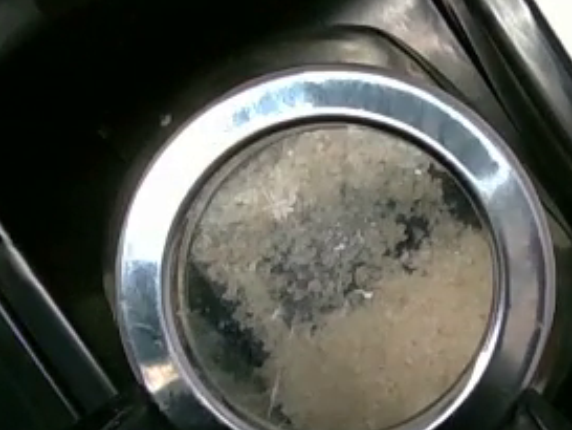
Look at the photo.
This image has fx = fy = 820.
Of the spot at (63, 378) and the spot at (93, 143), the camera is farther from the spot at (93, 143).
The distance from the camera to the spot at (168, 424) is 13.3 centimetres.
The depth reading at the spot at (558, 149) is 15.3 centimetres.
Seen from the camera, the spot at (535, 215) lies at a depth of 11.9 centimetres.
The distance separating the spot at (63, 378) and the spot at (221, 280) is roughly 6.6 centimetres.
